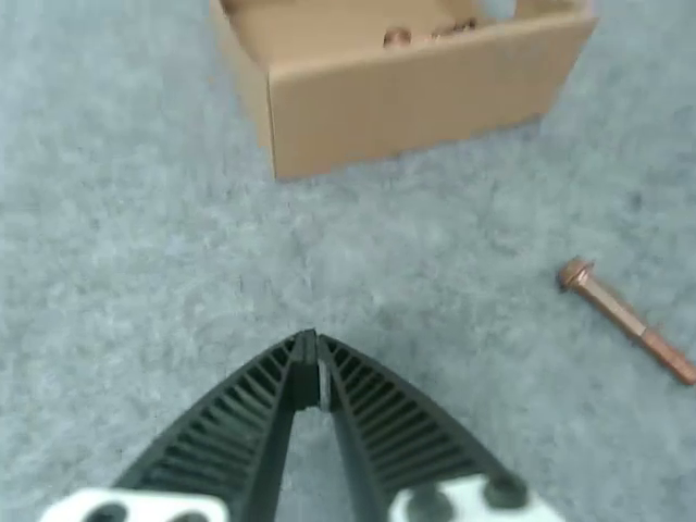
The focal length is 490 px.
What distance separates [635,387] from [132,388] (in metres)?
0.222

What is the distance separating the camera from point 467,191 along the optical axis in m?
0.284

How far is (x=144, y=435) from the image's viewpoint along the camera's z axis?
7.78 inches

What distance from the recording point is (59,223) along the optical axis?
253 millimetres

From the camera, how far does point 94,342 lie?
21.8 centimetres

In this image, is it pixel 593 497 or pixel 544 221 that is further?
pixel 544 221

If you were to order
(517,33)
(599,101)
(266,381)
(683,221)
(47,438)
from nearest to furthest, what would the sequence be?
1. (266,381)
2. (47,438)
3. (517,33)
4. (683,221)
5. (599,101)

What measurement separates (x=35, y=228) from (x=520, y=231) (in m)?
0.254

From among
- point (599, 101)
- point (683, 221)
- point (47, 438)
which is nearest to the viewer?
point (47, 438)

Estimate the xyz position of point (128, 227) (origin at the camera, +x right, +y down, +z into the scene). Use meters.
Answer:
(-0.113, -0.018, 0.254)

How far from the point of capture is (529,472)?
19.9cm

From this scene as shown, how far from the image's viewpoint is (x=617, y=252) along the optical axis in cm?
26.6

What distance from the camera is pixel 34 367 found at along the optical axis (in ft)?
0.689

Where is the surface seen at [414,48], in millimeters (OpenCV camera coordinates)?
(33, -105, 241)

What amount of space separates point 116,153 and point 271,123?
0.102 meters

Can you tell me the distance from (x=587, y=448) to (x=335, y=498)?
0.107 metres

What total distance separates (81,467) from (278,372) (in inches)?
5.11

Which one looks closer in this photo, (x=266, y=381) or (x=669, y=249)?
(x=266, y=381)

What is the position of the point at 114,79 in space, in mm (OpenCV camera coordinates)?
(-151, -119, 322)

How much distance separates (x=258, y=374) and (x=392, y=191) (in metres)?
0.189

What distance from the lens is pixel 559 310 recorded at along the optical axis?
0.797 ft

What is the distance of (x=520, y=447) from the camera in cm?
20.5

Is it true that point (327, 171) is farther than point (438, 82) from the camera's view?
Yes
